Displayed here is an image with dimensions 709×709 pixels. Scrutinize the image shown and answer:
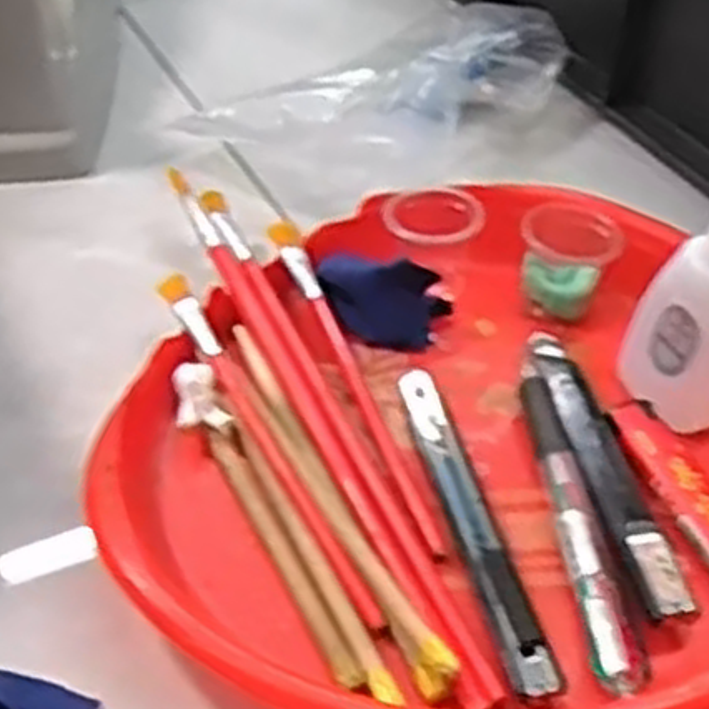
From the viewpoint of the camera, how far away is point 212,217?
1.639 feet

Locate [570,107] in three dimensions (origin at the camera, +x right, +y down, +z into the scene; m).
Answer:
(0.102, -0.118, 0.599)

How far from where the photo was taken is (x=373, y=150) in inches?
21.30

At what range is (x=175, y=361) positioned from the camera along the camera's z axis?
17.58 inches

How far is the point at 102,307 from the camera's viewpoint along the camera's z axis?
49.3 centimetres

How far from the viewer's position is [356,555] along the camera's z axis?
0.393m

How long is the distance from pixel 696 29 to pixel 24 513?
0.375m

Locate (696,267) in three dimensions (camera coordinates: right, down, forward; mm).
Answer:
(114, -29, 419)

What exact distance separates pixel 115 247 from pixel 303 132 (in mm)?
97

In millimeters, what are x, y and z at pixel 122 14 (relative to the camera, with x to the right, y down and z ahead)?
(-128, -185, 668)

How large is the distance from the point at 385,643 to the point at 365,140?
0.812 feet

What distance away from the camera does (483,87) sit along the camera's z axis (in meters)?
0.587

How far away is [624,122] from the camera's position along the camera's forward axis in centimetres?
59.3

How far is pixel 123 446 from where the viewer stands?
41.3cm

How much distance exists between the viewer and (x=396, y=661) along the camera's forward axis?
0.366 m
